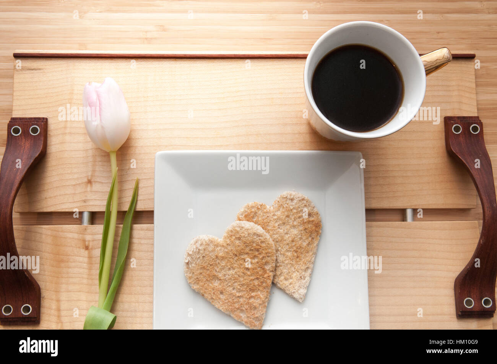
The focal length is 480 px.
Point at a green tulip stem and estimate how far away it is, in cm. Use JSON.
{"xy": [109, 238], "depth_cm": 38.9}
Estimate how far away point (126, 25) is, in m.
0.42
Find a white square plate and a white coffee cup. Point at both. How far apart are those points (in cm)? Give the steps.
White square plate: pixel (218, 207), depth ≈ 39.7 cm
White coffee cup: pixel (395, 54), depth ≈ 36.8 cm
Difference in the image plane ≈ 18.3 cm
Depth difference = 39.7 - 36.8 = 2.9 cm
Straight-line distance = sqrt(difference in the image plane^2 + depth difference^2) = sqrt(18.3^2 + 2.9^2) = 18.5 cm
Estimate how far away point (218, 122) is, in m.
0.41
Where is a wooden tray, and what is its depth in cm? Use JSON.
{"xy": [234, 125], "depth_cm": 40.7}
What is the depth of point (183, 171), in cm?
39.2
